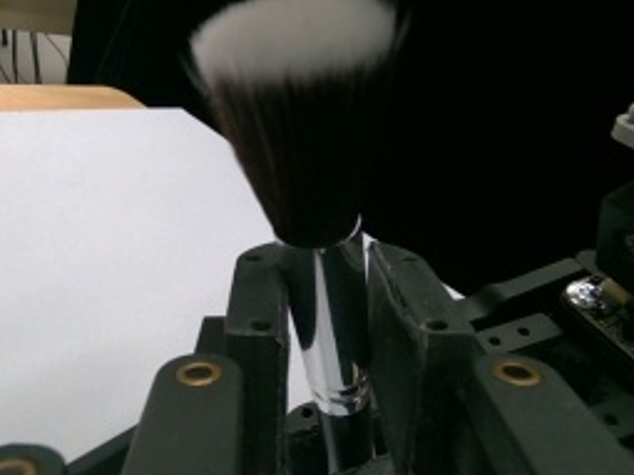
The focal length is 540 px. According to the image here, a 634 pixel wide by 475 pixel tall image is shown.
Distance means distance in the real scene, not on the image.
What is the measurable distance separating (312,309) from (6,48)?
1.789 meters

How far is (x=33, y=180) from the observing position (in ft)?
1.189

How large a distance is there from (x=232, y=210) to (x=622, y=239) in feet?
1.107

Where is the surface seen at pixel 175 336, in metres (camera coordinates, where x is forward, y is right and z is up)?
(0.294, -0.079, -0.056)

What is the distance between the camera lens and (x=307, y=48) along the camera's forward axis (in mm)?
73

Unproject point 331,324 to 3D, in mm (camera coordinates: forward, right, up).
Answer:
(95, 2, -15)

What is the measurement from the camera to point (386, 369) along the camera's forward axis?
0.298ft

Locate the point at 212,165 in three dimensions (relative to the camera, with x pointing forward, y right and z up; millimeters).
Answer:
(512, -101, 69)

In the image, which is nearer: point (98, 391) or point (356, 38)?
point (356, 38)

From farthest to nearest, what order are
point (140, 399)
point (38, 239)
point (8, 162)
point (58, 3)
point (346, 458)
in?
point (58, 3)
point (8, 162)
point (38, 239)
point (140, 399)
point (346, 458)

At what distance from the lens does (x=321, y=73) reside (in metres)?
0.073

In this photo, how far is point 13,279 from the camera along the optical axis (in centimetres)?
27.6

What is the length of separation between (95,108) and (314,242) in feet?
1.763

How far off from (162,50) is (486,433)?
1530 mm

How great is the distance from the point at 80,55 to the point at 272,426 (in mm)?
1498

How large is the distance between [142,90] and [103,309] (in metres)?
1.318

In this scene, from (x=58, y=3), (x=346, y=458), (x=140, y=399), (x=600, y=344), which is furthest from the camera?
(x=58, y=3)

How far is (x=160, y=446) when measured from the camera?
2.24 inches

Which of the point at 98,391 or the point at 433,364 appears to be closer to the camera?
the point at 433,364

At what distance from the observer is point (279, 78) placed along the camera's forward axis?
0.072 meters

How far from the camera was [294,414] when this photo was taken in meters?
0.135

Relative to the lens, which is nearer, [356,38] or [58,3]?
[356,38]

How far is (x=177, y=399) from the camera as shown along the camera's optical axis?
0.065 m
